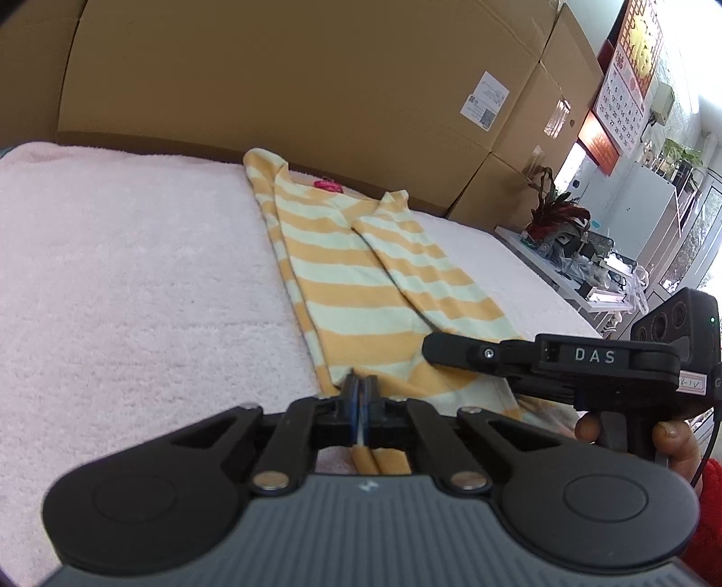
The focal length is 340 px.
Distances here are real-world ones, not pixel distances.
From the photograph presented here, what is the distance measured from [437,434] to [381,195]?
1.653 feet

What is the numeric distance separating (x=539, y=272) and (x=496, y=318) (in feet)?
1.508

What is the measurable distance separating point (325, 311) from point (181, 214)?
15.9cm

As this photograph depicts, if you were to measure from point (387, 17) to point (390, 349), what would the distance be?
41.7cm

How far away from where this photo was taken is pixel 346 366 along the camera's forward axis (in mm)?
182

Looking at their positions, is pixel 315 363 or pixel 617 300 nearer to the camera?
pixel 315 363

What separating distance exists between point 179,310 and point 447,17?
0.500 m

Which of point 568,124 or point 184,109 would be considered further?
point 568,124

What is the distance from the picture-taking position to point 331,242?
0.957 feet

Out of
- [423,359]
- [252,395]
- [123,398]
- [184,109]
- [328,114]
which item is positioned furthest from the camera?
[328,114]

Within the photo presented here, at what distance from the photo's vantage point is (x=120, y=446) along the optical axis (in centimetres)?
9.7

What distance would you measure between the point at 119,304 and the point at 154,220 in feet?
0.343

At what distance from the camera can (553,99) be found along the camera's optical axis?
54.0 cm

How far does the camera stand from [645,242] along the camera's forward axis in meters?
0.930

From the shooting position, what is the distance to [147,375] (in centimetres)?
12.9

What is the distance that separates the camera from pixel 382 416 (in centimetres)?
10.0

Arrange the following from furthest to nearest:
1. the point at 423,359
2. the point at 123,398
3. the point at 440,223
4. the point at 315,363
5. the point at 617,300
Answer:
the point at 617,300
the point at 440,223
the point at 423,359
the point at 315,363
the point at 123,398

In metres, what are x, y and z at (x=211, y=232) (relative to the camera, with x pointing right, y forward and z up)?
(-0.129, 0.247, 0.056)

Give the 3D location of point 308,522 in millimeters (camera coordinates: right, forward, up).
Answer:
(-10, 46, -37)

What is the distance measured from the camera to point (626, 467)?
51mm

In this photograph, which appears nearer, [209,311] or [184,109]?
[209,311]

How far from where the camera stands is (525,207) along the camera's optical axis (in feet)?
2.487

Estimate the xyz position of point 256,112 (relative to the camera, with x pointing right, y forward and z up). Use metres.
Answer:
(-0.145, 0.360, 0.239)
